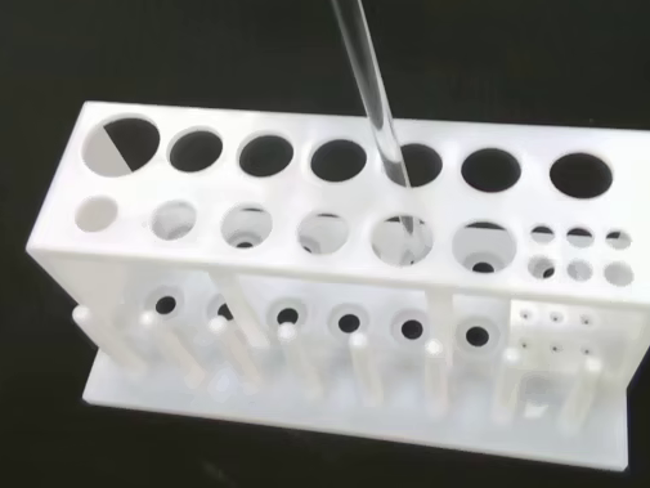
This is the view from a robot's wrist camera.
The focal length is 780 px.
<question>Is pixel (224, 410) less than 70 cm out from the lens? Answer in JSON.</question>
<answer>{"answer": true}</answer>
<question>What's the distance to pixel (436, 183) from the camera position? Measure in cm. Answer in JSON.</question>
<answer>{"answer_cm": 28.4}</answer>
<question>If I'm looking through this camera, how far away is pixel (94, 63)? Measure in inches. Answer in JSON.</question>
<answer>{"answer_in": 18.1}</answer>
